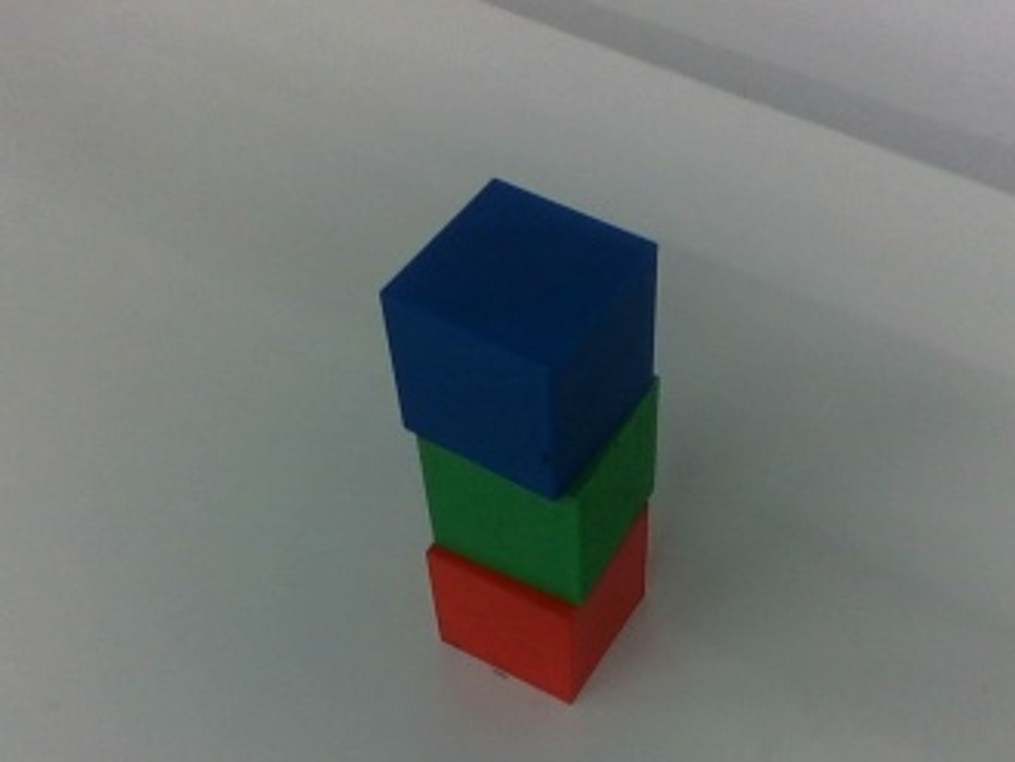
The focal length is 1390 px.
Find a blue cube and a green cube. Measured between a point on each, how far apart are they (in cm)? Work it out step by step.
Blue cube: pixel (526, 294), depth: about 33.9 cm
Green cube: pixel (532, 538), depth: about 38.9 cm
Gap across the image: about 5.9 cm
Depth gap = 38.9 - 33.9 = 5.0 cm
Total distance = sqrt(gap across the image^2 + depth gap^2) = sqrt(5.9^2 + 5.0^2) = 7.7 cm
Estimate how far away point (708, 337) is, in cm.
53.1
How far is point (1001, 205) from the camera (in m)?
0.570
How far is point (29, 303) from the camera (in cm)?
55.2
